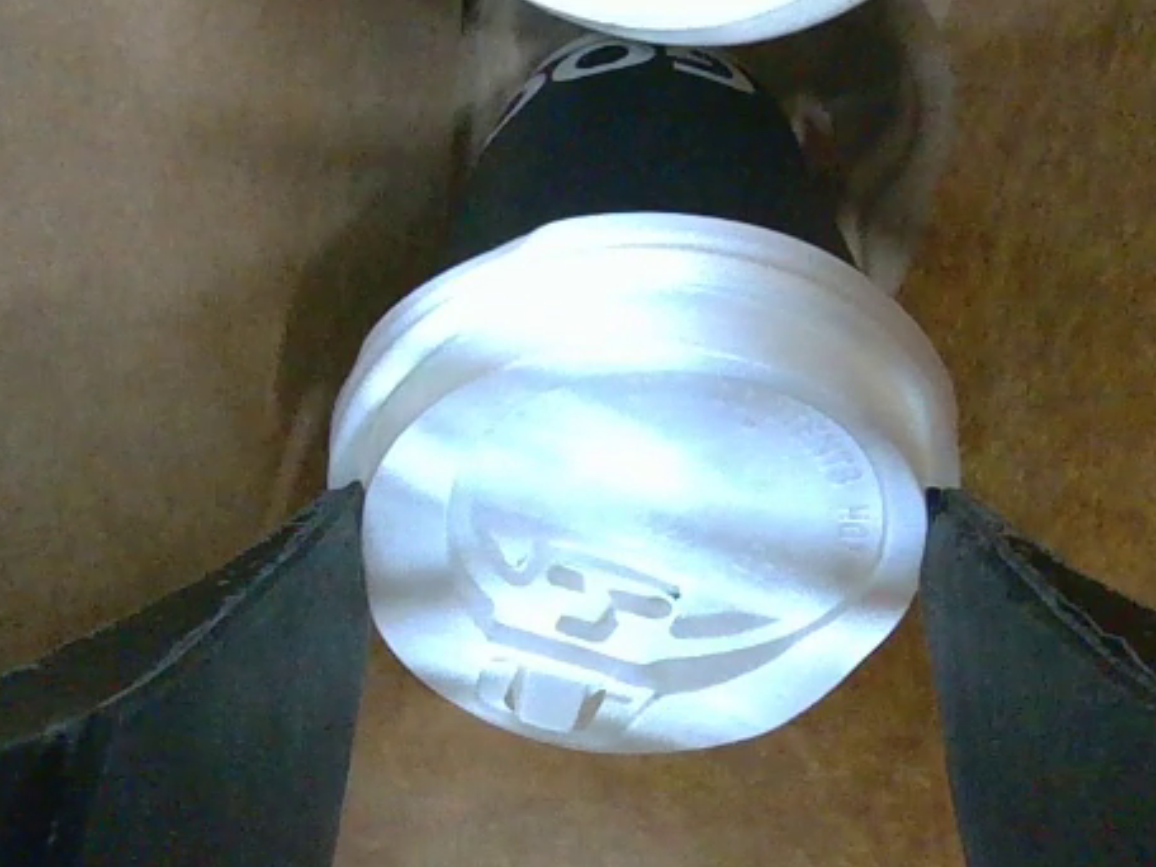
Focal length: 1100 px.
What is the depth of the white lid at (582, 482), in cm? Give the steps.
True size: about 8.0 cm
Endpoints: (333, 482), (954, 482)
Apparent size = 954 - 333 = 621 px
Depth = focal length * true size / apparent size = 1100 * 8.0 / 621 = 14.2 cm
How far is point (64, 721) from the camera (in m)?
0.072
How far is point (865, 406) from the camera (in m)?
0.132
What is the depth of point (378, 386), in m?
0.136
